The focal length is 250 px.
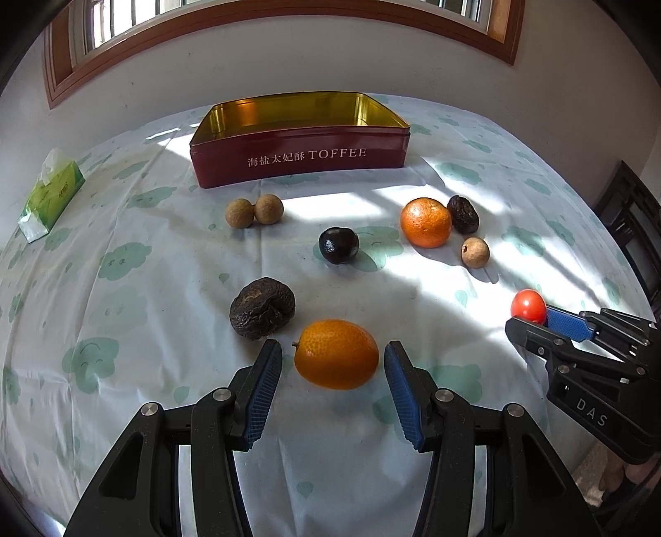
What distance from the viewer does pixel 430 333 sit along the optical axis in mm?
149

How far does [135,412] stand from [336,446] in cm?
12.2

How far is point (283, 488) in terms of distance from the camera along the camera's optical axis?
0.091m

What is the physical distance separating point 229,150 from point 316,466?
0.254 metres

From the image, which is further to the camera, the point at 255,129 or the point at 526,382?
the point at 255,129

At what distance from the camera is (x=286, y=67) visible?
18.98 inches

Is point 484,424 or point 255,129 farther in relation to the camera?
point 255,129

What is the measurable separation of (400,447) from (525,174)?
460 millimetres

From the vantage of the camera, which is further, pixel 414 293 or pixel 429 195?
pixel 429 195

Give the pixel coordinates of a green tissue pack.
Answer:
(50,198)

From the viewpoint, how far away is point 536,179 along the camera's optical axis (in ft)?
1.054

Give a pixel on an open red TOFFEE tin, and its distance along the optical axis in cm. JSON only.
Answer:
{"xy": [302, 159], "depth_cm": 23.3}

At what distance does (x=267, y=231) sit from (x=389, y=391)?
145 mm

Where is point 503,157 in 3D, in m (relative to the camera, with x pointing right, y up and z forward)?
(0.316, 0.226, 0.350)

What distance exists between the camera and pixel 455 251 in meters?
0.192

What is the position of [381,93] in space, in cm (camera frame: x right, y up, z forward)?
(14.1, 53.4, 57.5)

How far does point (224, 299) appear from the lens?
15.5 cm

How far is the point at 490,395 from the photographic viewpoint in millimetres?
123

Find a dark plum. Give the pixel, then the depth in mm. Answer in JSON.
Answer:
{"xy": [338, 245], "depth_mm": 165}

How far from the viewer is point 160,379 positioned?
0.392ft

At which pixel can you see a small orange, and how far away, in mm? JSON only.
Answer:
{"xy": [336, 353], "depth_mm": 109}
